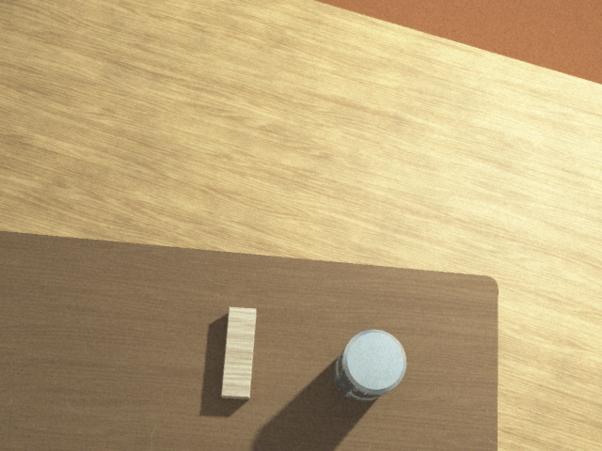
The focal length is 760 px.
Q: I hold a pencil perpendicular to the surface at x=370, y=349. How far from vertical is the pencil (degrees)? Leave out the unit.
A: 0
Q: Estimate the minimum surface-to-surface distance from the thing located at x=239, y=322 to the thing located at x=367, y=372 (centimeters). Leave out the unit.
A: 9.5
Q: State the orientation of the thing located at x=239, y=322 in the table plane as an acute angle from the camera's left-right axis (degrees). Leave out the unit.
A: 87
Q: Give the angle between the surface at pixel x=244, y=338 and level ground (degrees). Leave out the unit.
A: 0
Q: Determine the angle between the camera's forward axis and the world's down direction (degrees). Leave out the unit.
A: 18
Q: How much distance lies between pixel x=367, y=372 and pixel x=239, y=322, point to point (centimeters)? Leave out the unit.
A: 17.7
